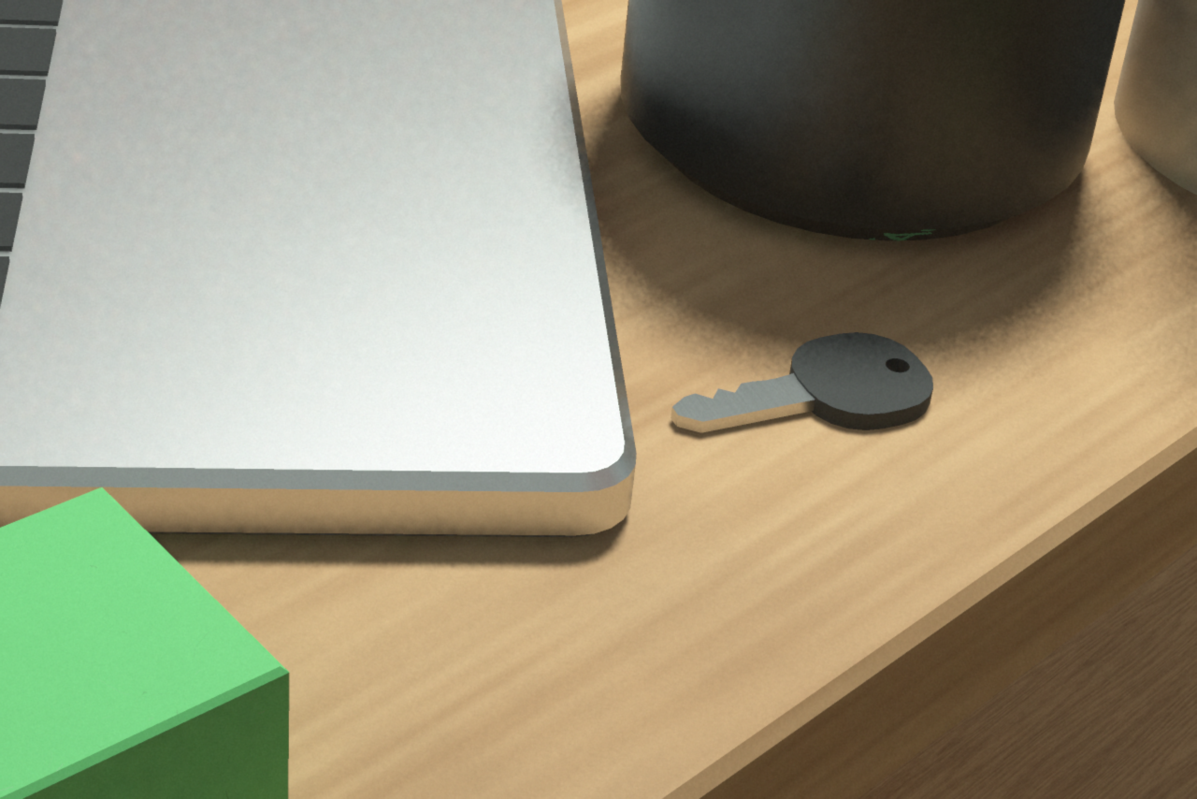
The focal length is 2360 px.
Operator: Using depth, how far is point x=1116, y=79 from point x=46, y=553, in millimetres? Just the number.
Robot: 267
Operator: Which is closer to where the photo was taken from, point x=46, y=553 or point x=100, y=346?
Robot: point x=46, y=553
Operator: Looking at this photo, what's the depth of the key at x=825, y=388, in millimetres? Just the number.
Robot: 374
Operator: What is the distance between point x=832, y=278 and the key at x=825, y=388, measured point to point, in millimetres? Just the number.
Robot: 38
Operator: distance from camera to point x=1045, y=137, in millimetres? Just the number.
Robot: 411
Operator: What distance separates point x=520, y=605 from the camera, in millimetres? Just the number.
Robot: 331
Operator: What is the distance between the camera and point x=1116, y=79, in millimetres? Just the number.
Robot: 476
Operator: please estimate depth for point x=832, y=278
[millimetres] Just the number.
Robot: 407
